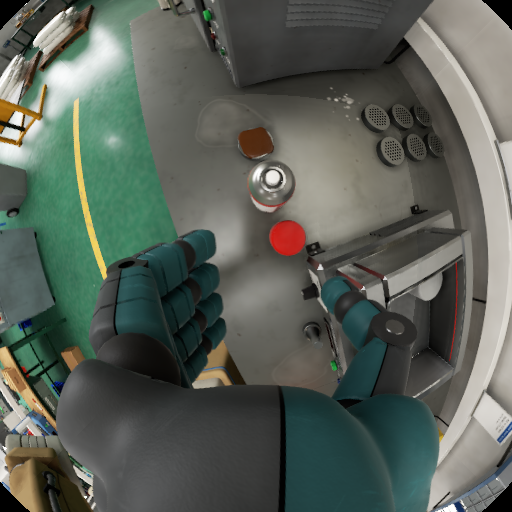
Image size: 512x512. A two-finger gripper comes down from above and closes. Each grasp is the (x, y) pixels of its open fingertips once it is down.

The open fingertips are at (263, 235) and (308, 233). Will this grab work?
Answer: Yes

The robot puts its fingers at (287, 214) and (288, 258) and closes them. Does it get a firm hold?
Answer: No

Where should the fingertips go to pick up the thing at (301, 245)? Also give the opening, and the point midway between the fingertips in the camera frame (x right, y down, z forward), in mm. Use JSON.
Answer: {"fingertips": [[263, 242], [308, 231]], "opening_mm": 89, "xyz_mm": [58, -38, 392]}

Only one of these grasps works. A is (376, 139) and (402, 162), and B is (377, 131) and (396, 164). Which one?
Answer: A

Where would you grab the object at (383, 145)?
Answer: [[379, 136], [398, 169]]

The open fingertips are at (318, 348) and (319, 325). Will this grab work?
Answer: Yes

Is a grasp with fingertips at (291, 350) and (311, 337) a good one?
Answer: No

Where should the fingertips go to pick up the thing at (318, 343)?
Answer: [[301, 343], [327, 328]]

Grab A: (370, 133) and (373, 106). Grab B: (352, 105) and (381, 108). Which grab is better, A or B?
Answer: A

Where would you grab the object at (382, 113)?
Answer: [[360, 106], [386, 133]]

